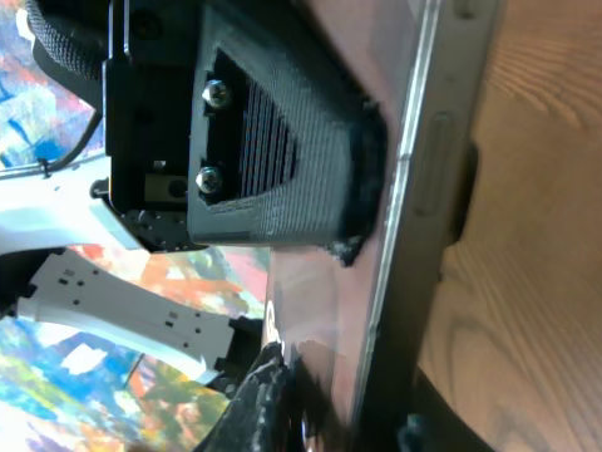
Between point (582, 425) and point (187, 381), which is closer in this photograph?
point (582, 425)

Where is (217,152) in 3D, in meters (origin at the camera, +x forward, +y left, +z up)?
(0.103, 0.021, 0.018)

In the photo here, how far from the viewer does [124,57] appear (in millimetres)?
113

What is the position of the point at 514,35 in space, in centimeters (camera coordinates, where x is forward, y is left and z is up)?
(57.0, -31.1, 27.6)

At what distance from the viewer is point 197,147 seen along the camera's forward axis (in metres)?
0.106

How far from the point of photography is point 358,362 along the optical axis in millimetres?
60

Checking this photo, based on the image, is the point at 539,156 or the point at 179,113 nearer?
the point at 179,113

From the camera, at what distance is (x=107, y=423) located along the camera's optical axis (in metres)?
1.428

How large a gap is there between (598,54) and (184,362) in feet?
1.746

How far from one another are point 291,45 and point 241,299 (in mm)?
1123

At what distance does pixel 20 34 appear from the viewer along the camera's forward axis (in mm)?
818

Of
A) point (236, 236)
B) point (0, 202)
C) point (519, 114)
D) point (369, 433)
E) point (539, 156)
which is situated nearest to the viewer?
point (369, 433)

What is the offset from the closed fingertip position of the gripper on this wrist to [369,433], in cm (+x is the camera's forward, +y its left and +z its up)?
(-3.4, -0.5, 0.3)

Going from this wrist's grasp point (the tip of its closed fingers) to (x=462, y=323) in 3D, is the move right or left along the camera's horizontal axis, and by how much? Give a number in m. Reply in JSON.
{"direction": "right", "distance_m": 0.155}

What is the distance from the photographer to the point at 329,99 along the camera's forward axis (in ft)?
0.211

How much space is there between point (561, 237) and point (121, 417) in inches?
59.19

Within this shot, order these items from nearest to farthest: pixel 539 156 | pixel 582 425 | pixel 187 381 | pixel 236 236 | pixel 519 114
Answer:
pixel 236 236 → pixel 582 425 → pixel 539 156 → pixel 519 114 → pixel 187 381

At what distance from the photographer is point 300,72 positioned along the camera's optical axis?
0.070 m

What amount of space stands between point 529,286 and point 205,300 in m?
0.952

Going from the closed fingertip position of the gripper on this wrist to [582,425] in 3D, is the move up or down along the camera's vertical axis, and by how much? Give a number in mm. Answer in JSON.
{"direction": "down", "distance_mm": 97}

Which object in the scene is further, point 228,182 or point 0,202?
point 0,202

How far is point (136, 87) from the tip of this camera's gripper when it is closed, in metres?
0.091

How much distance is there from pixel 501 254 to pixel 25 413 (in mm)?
1606

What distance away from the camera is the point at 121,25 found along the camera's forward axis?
0.371ft

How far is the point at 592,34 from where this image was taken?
428 millimetres

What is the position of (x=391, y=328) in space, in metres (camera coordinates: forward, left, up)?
(0.057, -0.013, -0.014)

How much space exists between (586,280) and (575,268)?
16 millimetres
